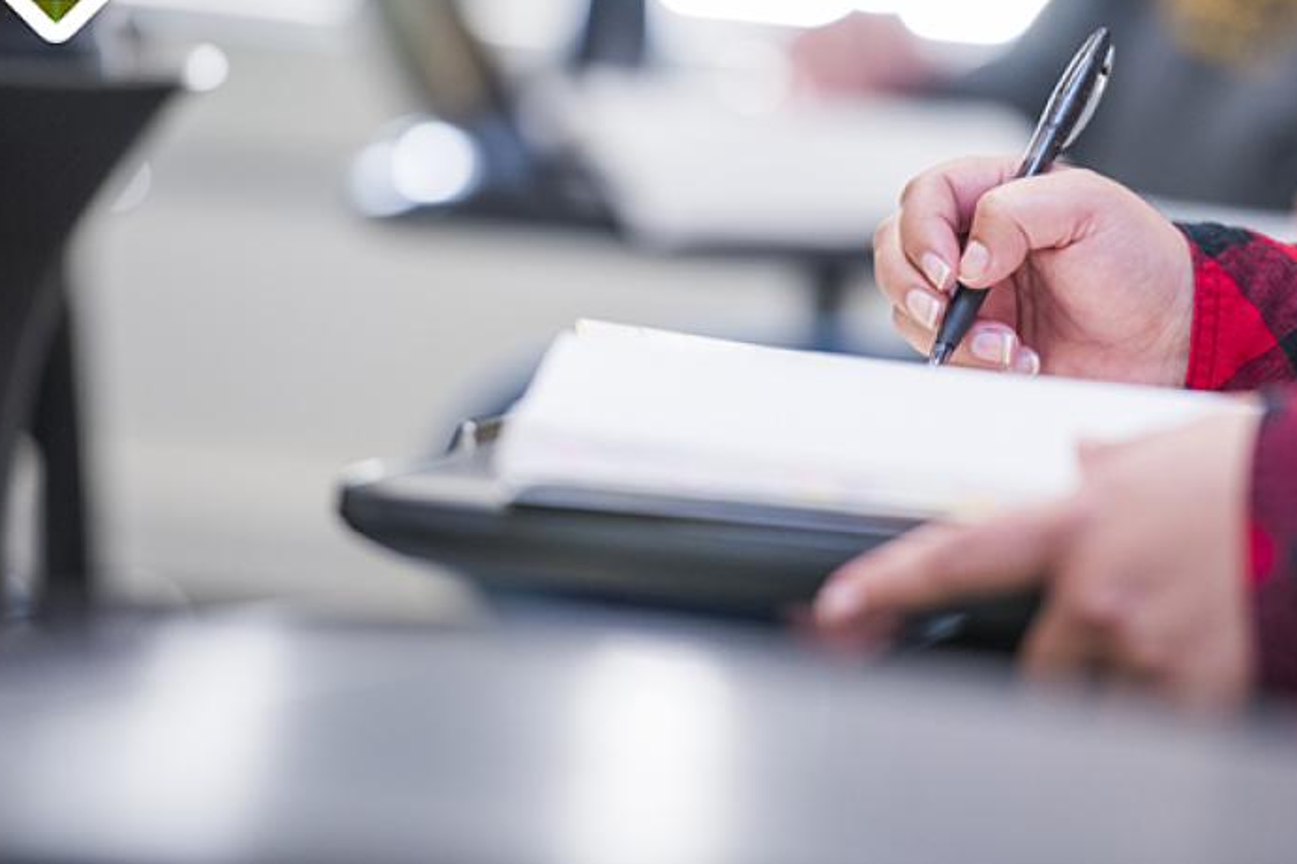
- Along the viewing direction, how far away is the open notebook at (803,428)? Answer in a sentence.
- The image puts the open notebook at (803,428) at a depth of 1.038 meters.
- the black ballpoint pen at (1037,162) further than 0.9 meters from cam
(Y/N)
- Y
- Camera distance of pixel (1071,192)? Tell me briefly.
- The distance from the camera to pixel (1071,192) is 1.166 meters.
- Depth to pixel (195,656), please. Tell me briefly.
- The camera sees pixel (195,656) at a depth of 0.822 meters.
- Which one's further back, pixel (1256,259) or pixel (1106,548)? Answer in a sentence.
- Of the two, pixel (1256,259) and pixel (1106,548), the farther is pixel (1256,259).
